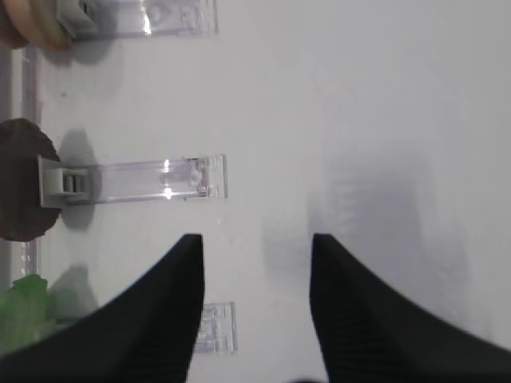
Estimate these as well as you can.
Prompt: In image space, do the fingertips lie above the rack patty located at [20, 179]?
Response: no

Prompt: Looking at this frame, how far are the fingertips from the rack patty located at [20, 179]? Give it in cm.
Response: 22.9 cm

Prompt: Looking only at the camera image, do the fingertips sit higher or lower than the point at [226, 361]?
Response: higher

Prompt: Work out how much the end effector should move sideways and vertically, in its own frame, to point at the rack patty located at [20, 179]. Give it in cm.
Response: 16.6 cm to the left; 3.4 cm down

